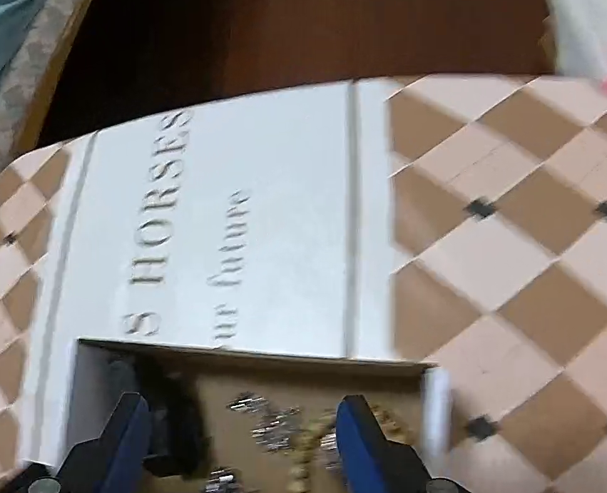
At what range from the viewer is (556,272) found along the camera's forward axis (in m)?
0.219

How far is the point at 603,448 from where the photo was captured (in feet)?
0.583

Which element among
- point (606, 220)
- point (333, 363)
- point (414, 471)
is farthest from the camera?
point (606, 220)

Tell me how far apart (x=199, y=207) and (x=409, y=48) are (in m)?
0.744

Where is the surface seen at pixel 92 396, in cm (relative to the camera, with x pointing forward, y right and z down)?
(20.7, -11.3, 8.0)

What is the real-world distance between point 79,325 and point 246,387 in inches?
5.63

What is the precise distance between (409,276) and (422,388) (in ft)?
0.204

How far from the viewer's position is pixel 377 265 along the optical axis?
0.248 meters

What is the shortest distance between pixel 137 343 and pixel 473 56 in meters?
0.873

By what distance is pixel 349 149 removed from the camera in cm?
28.0

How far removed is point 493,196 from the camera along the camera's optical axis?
0.244m

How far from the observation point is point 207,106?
32.7 centimetres

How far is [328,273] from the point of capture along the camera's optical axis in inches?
10.01

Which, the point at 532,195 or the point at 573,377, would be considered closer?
the point at 573,377

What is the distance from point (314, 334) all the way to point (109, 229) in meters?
0.179

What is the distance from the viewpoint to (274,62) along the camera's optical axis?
3.048 ft

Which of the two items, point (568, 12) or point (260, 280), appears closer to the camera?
point (260, 280)

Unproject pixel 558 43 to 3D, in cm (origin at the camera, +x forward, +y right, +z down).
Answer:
(61.4, 45.3, -36.0)

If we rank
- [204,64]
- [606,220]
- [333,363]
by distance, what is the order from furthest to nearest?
1. [204,64]
2. [606,220]
3. [333,363]

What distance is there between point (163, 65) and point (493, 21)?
2.658 feet

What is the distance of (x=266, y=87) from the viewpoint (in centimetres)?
90.9

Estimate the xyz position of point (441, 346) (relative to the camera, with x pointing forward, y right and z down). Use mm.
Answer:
(224, 75, 51)

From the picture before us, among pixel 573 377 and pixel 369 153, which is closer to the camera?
pixel 573 377
